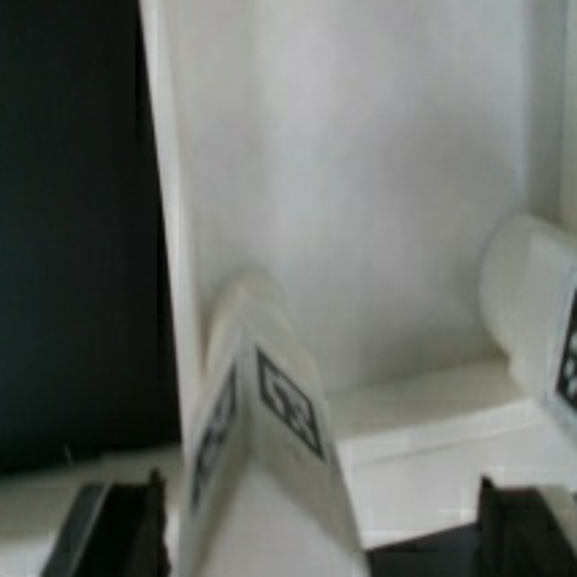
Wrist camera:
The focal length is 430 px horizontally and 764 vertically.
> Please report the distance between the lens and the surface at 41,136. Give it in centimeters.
15.5 centimeters.
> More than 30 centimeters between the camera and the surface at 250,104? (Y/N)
N.
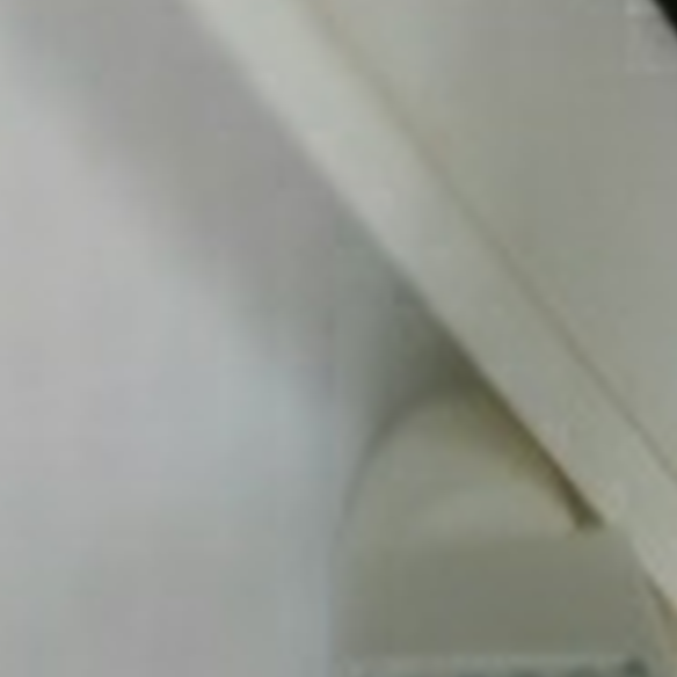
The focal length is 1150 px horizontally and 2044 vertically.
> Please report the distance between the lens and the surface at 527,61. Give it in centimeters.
11.8 centimeters.
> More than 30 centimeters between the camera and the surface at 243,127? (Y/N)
N.
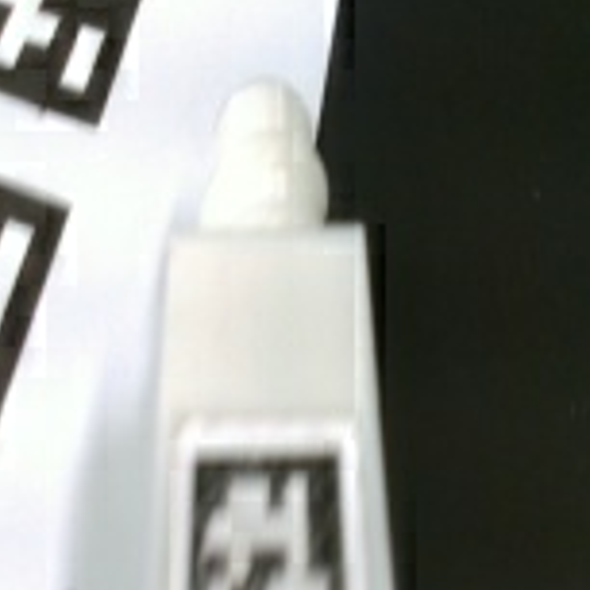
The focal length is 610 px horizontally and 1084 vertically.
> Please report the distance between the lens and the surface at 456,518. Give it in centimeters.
11.1 centimeters.
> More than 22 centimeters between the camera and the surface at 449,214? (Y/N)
N.
